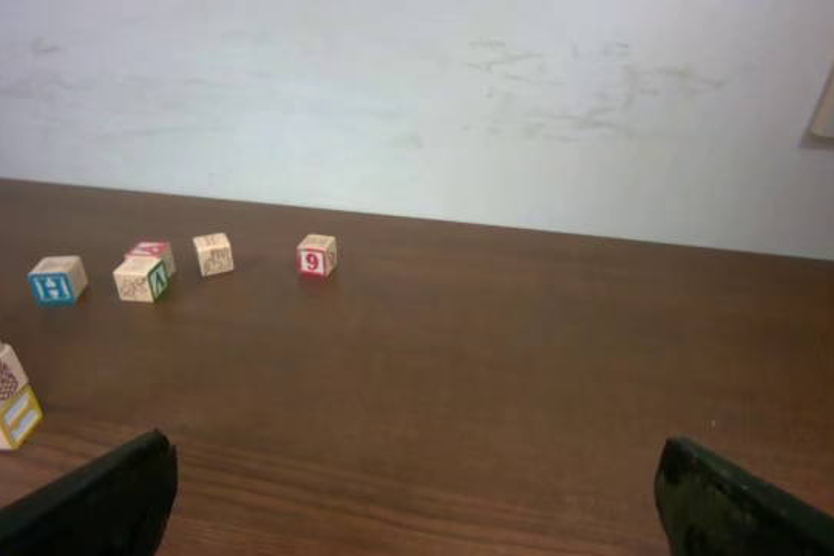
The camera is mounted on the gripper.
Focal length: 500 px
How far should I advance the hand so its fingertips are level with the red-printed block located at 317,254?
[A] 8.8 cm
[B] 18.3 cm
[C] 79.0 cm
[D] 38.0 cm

D

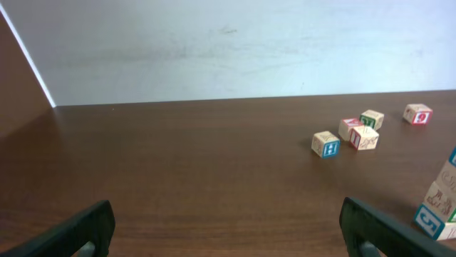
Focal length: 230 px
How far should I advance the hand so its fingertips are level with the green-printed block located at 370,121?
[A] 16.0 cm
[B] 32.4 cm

B

